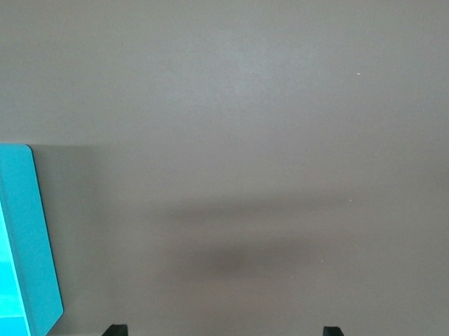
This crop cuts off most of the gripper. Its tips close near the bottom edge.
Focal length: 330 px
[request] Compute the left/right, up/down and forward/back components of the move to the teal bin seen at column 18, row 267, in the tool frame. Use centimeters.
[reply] Left by 31.5cm / down by 4.9cm / forward by 29.3cm.
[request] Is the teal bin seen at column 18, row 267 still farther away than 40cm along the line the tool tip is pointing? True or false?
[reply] False.
